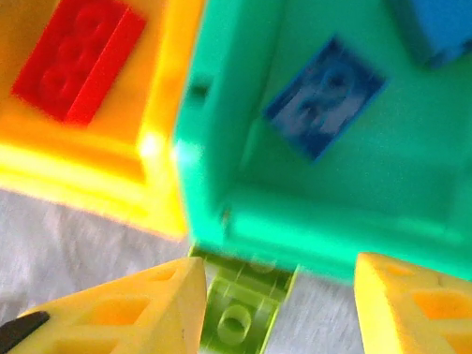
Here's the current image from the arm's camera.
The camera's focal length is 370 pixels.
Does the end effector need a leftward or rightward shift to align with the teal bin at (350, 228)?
right

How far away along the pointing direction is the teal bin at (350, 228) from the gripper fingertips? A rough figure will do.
4 centimetres

